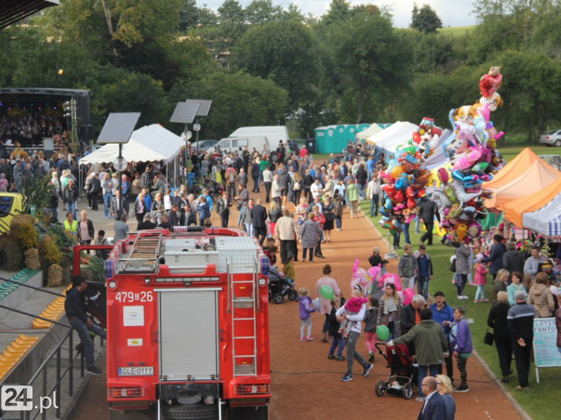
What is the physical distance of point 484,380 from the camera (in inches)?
569

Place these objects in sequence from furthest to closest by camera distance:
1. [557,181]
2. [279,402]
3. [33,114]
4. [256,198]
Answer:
[33,114] > [256,198] > [557,181] > [279,402]

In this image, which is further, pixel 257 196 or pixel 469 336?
pixel 257 196

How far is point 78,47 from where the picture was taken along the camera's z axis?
57.3 meters

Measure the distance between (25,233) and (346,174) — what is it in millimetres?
19945

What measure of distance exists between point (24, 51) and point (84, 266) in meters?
39.9

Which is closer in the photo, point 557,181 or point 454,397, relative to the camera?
point 454,397

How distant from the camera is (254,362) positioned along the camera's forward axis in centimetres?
1069

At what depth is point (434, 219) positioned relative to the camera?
27557 mm

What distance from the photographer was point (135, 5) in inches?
2491

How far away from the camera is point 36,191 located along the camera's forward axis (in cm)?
2236

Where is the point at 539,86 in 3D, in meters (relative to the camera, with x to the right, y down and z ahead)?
(19.90, -9.49, 65.09)

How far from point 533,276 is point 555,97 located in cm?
5218

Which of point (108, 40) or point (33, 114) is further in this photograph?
point (108, 40)

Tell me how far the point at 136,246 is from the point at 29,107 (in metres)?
37.1

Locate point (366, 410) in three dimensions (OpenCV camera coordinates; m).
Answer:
(1.32, 3.09, 13.00)

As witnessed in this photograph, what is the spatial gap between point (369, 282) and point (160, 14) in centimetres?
5120

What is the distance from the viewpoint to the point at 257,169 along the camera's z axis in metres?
39.5

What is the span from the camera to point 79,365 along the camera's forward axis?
1386 centimetres

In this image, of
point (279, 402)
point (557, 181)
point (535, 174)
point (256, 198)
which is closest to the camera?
point (279, 402)

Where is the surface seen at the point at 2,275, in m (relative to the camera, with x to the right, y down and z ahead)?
(-5.93, 1.40, 17.86)

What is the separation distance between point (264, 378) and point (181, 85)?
5280 centimetres

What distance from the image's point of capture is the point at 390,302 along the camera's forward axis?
14.9m
